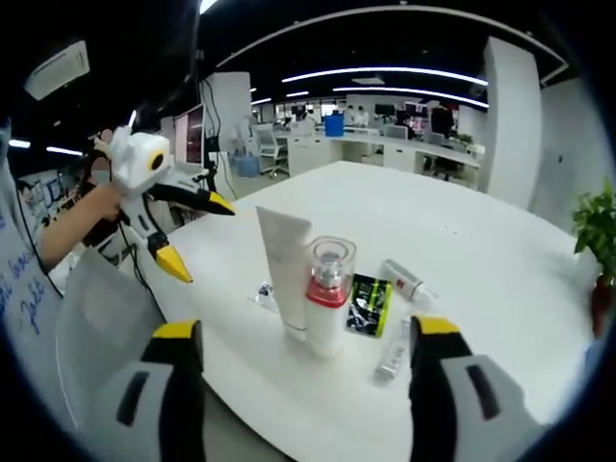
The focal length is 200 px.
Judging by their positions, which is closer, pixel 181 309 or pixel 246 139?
pixel 181 309

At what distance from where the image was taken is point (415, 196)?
67.3 centimetres

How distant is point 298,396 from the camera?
0.18 m

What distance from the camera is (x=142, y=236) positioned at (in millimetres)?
179

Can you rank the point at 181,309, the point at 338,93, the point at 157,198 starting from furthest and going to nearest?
the point at 338,93 > the point at 181,309 > the point at 157,198

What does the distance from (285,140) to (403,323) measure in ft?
11.44

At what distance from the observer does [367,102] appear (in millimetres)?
4958

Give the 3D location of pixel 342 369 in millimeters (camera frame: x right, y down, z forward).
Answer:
(45, 178, 210)

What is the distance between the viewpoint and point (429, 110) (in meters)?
3.32

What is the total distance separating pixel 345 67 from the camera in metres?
3.81

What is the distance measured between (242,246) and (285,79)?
19.431ft

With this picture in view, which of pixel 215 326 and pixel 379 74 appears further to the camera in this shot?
pixel 379 74

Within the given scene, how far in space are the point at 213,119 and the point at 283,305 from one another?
4.80m

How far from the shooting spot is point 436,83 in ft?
11.66

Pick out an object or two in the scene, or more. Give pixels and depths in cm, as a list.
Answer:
- red-collared bottle (329, 294): 16.5 cm
- green sachet (368, 300): 30.2 cm
- white squeeze tube (285, 269): 19.0 cm
- small white tube (406, 279): 30.1 cm

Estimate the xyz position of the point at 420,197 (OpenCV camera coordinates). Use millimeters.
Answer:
(428, -120, 671)

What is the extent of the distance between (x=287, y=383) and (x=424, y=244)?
409 millimetres

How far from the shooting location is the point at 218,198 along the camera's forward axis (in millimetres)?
282
